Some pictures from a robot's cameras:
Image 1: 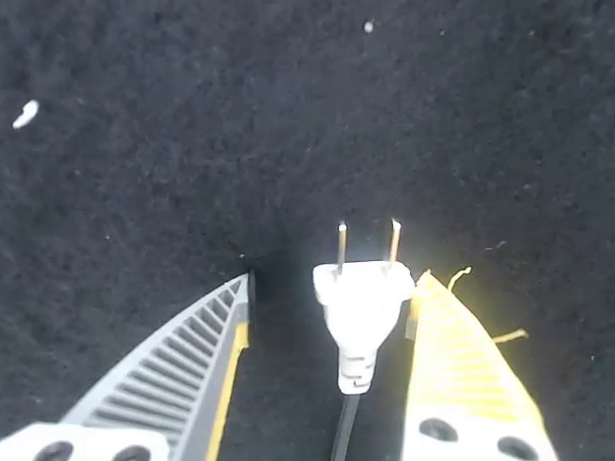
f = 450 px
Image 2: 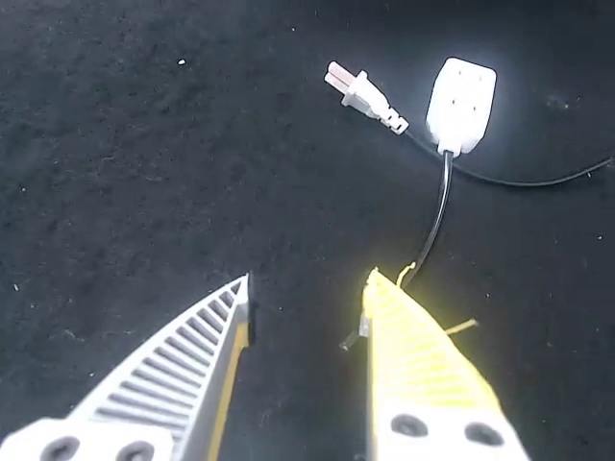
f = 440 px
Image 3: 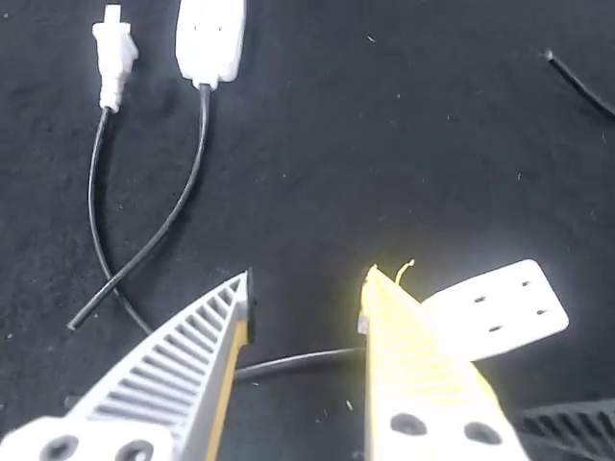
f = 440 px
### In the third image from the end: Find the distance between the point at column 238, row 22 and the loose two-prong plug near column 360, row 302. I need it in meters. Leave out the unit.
0.072

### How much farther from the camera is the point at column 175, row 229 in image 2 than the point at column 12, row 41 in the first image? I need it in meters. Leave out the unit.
0.118

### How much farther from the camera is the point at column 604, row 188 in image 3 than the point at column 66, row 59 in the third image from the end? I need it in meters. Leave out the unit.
0.118

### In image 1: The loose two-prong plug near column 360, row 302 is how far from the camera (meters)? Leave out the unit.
0.114

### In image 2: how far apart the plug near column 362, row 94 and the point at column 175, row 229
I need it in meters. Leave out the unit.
0.129

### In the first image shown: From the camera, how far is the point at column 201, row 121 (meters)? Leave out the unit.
0.109

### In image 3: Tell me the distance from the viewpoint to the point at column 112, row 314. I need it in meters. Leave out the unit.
0.183

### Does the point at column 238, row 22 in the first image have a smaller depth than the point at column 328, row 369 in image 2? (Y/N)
Y

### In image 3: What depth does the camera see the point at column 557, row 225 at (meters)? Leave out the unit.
0.208

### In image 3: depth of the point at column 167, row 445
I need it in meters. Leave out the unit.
0.068

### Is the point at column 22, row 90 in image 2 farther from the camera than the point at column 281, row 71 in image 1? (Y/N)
Y

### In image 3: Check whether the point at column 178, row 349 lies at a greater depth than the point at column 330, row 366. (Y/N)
N

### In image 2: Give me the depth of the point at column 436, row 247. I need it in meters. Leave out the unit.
0.228

